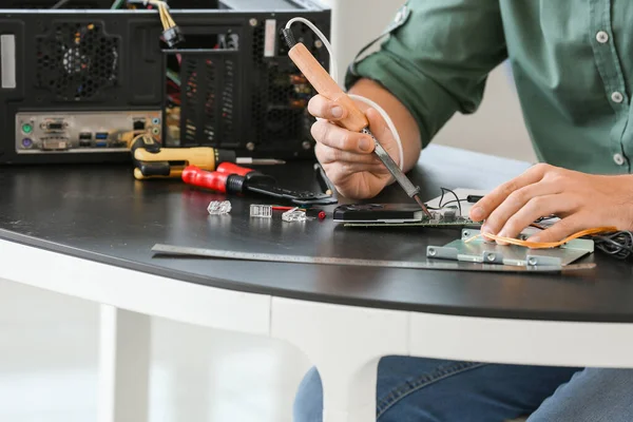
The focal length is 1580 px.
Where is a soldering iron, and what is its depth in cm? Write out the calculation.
Pixel: (349, 106)
Edge pixels: (282, 30), (429, 215)
Span in the image = sqrt((429 - 282)**2 + (215 - 30)**2) = 236 px
Physical span ~ 27.0 cm
Depth = focal length * physical span / span in the image = 1580 * 27.0 / 236 = 180.8 cm
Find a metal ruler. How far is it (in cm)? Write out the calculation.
Pixel: (361, 263)
Edge pixels: (152, 250), (592, 266)
Span in the image = sqrt((592 - 152)**2 + (266 - 250)**2) = 440 px
Physical span ~ 44.5 cm
Depth = focal length * physical span / span in the image = 1580 * 44.5 / 440 = 159.8 cm
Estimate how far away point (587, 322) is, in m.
1.44
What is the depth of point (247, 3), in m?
2.19
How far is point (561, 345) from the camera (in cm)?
144.3
